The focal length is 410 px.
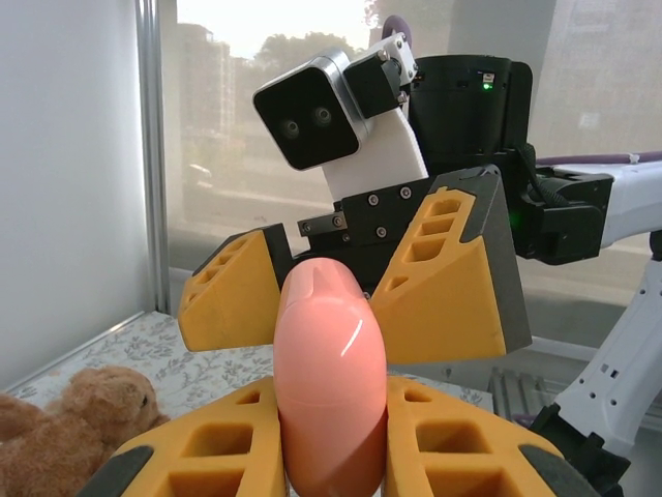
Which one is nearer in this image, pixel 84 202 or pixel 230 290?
pixel 230 290

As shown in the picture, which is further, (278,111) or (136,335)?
(136,335)

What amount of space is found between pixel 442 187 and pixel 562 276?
0.71m

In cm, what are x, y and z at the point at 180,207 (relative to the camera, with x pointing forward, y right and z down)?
(93.5, -33.6, -9.5)

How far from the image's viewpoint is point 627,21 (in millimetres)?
618

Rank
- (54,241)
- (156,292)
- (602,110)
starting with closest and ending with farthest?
(602,110) → (54,241) → (156,292)

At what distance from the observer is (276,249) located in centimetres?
20.1

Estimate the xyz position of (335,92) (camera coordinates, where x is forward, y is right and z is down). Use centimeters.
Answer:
(16.5, 0.4, -6.3)

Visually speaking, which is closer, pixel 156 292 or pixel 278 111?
pixel 278 111

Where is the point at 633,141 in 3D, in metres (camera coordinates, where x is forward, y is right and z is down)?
(0.654, 0.499, -0.174)

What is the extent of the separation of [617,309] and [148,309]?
962mm

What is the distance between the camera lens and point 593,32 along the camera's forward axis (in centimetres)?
63.3

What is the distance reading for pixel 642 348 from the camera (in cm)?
38.0

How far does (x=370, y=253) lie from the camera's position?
0.19 meters

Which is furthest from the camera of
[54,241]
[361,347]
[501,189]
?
[54,241]

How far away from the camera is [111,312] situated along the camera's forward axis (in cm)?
85.9

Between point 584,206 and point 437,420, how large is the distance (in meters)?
0.23

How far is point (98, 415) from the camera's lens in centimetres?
47.3

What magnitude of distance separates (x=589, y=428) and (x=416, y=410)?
1.395 feet

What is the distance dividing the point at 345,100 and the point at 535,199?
15.4 cm

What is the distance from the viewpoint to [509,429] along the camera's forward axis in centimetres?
6.6

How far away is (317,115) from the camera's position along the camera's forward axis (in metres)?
0.17

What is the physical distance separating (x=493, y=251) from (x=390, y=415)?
62 mm
